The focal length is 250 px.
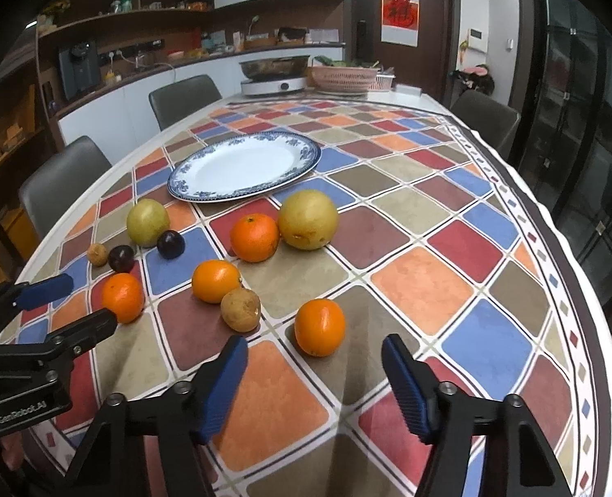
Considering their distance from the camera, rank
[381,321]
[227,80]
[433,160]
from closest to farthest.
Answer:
[381,321] → [433,160] → [227,80]

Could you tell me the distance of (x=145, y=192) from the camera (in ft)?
1.065

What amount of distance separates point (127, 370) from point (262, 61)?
2.983 ft

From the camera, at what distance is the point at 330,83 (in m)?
0.694

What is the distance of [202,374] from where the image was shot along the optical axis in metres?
0.080

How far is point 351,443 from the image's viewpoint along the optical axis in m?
0.106

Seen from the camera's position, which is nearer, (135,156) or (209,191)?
(209,191)

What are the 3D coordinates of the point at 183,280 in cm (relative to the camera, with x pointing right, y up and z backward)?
(-10.5, -2.5, -19.6)

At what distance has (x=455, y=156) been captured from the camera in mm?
375

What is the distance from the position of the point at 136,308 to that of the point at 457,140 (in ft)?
2.008

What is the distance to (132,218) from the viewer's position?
0.209 metres

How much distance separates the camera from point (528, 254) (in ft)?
0.663

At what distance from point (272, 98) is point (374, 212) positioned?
0.701 meters

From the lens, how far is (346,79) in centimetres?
66.0

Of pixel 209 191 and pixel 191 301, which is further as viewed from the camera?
pixel 209 191

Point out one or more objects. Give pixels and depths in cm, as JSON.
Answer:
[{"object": "blue-rimmed white plate", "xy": [180, 181], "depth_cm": 31.0}]

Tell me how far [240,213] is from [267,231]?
81 millimetres

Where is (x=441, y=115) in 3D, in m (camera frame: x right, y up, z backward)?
(0.408, 0.422, -0.618)
